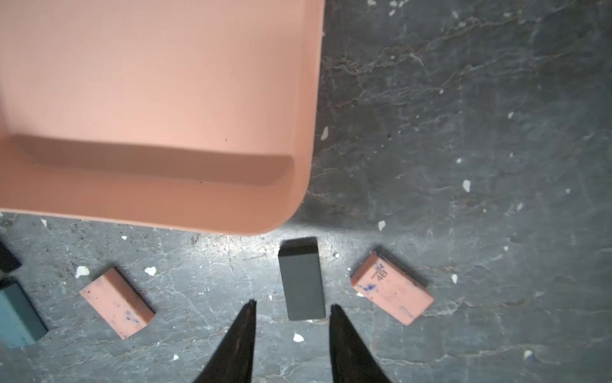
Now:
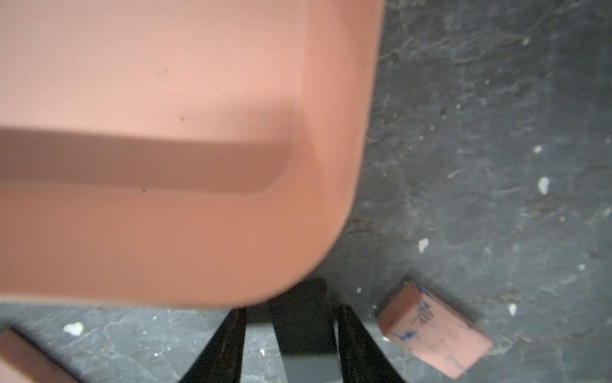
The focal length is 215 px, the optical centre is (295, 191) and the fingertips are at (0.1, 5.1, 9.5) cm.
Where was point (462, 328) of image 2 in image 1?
[409, 285]
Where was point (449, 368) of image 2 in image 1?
[402, 316]
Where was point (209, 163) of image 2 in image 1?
[241, 166]
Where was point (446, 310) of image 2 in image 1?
[397, 271]
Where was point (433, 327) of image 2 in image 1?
[388, 282]
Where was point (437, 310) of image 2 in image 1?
[389, 269]
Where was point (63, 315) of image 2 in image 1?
[145, 261]
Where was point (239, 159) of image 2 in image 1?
[259, 164]
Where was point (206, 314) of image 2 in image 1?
[233, 266]
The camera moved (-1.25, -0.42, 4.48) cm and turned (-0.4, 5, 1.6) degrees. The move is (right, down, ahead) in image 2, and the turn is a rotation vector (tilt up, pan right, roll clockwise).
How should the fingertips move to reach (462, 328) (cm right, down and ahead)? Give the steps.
Same point in image 1: (409, 285)
Lens distortion: small
Corrected for the turn = (409, 285) rotated by (0.4, -5, -1.6) degrees = (388, 277)
Shift in x = 388 - 462 = -74 px
Pixels from centre = 388 - 295 = 93 px
Depth = (focal length × move right - pixels from centre × move ahead) / shift = (215 × (-1.25) - 93 × 4.48) / (-74) = (-268.75 - 416.64) / (-74) = -685.39 / (-74) = 9.3 cm
Right of the camera ≈ 7.3 cm
Down from the camera ≈ 5.5 cm
From the fingertips = (right, down, depth) - fingertips = (7.3, 5.5, 9.3) - (0.1, 5.1, 9.5) = (7.2, 0.4, -0.2) cm
Is that point where the fingertips would close? no
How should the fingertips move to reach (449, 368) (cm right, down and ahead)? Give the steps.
Same point in image 1: (402, 316)
Lens distortion: small
Corrected for the turn = (402, 316) rotated by (0.4, -5, -1.6) degrees = (382, 307)
Shift in x = 382 - 449 = -67 px
Pixels from centre = 382 - 295 = 87 px
Depth = (focal length × move right - pixels from centre × move ahead) / shift = (215 × (-1.25) - 87 × 4.48) / (-67) = (-268.75 - 389.76) / (-67) = -658.51 / (-67) = 9.8 cm
Right of the camera ≈ 7.1 cm
Down from the camera ≈ 7.6 cm
From the fingertips = (right, down, depth) - fingertips = (7.1, 7.6, 9.8) - (0.1, 5.1, 9.5) = (7.0, 2.5, 0.3) cm
Is that point where the fingertips would close? no
